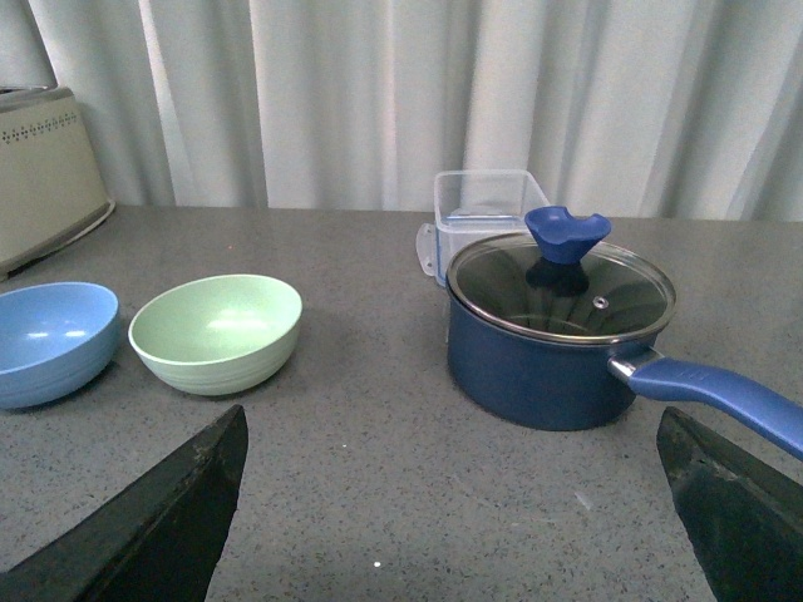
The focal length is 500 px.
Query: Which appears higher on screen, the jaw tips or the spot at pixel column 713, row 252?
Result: The spot at pixel column 713, row 252.
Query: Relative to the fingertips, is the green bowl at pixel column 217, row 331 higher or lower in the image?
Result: Higher.
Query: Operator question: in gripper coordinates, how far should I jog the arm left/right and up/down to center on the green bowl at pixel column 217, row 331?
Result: 17.9 cm left, 18.0 cm down.
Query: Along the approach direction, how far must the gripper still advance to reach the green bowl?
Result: 31.0 cm.
